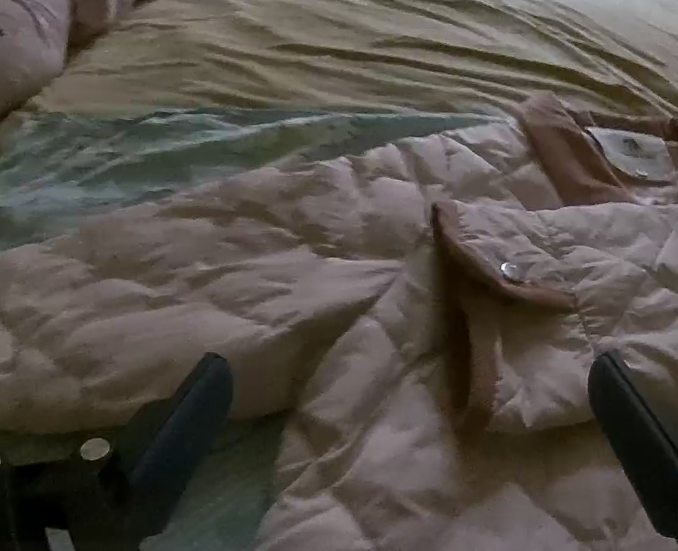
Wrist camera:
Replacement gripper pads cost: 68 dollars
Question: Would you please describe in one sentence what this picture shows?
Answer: A pale pink quilted jacket with brown trim lies spread out on green and yellowish fabric, with the two dark fingers of a gripper in the foreground.

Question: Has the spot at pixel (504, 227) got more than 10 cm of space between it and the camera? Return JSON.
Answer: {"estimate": true}

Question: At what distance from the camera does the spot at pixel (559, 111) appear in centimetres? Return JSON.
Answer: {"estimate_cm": 33}

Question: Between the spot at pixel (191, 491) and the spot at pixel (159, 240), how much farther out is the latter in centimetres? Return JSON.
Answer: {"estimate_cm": 7}

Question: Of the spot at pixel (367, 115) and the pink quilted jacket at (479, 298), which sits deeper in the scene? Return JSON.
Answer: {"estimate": "spot at pixel (367, 115)"}

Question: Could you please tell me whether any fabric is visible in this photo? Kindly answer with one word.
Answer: Yes

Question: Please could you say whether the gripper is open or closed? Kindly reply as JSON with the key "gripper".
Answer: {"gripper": "open"}

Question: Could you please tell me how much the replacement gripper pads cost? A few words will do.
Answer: 68 dollars

